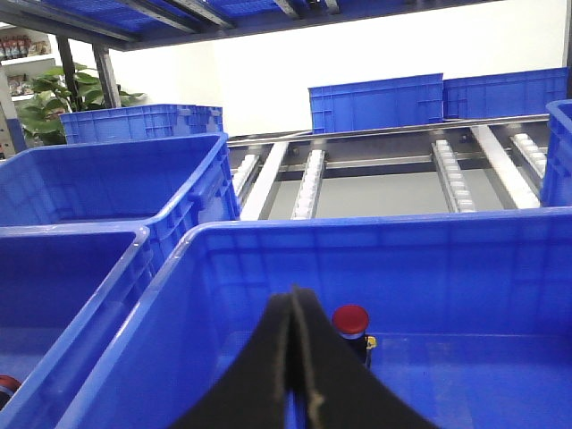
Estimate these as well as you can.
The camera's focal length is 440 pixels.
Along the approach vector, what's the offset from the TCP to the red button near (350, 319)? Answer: About 29.5cm along the axis.
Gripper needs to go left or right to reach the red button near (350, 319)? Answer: That's right.
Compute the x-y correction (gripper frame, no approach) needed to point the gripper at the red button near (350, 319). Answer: Move 6.6cm right and 20.5cm down.
